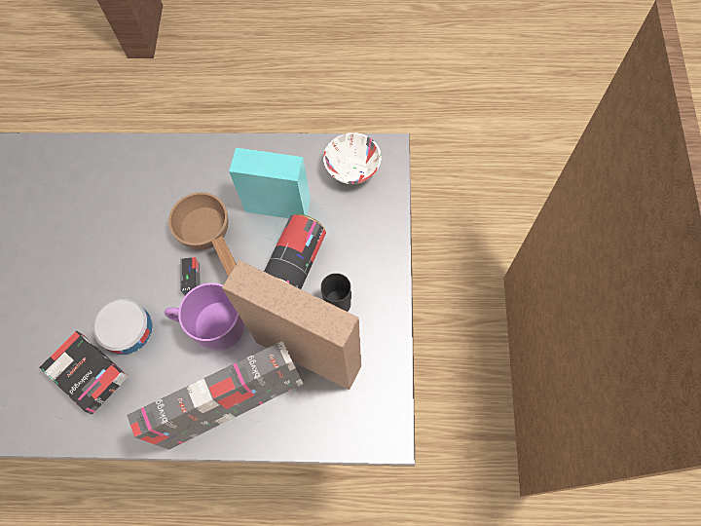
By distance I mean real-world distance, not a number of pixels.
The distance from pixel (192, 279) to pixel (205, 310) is 5.5 cm.
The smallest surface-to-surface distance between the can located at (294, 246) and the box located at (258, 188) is 1.3 cm.
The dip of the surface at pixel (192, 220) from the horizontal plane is 0°.
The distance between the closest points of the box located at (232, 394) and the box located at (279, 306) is 0.5 cm.
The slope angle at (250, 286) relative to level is 0°.
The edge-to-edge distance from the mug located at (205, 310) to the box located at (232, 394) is 6.8 cm.
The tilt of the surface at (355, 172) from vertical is 90°.
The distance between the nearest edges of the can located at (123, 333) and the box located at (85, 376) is 0.8 cm.
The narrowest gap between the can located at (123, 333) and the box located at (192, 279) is 6.3 cm.
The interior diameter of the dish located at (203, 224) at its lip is 9.0 cm.
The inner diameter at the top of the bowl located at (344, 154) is 9.3 cm.
